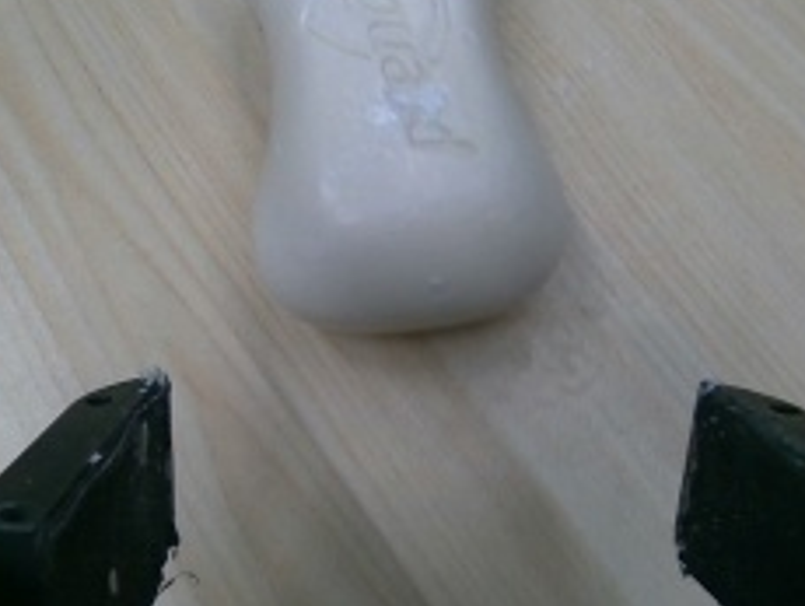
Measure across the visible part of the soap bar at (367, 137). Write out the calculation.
Physical size: about 4.2 cm
Edge pixels: (268, 144), (533, 127)
Size in the image = sqrt((533 - 268)^2 + (144 - 127)^2) = 266 px
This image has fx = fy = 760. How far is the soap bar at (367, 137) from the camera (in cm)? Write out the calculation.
Distance = focal length * physical size / size in the image = 760 * 4.2 / 266 = 12.0 cm
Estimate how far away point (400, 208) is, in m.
0.11
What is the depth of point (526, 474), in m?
0.13
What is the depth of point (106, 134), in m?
0.15
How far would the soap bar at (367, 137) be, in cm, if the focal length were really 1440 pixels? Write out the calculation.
Distance = focal length * physical size / size in the image = 1440 * 4.2 / 266 = 22.7 cm
